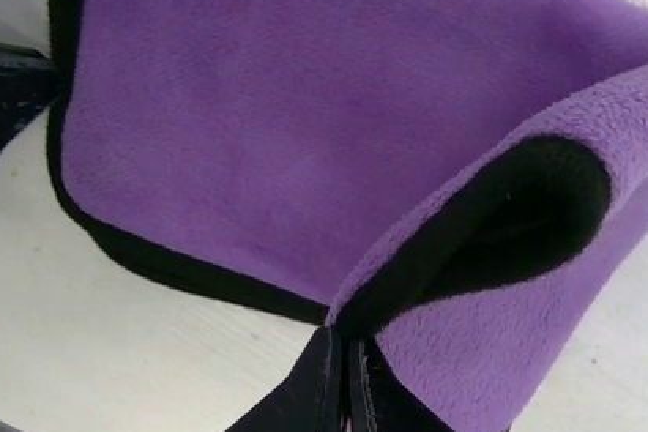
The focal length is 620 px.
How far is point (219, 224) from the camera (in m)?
0.217
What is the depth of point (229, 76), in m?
0.190
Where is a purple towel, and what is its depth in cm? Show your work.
Position in the image: (347, 104)
Edges: (51, 11), (630, 249)
Size in pixels = √((630 - 51)² + (249 - 11)²) = 626 px
Physical size ≈ 19.6 cm
Depth = focal length × physical size / size in pixels = 620 × 19.6 / 626 = 19.4 cm
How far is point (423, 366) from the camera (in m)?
0.165
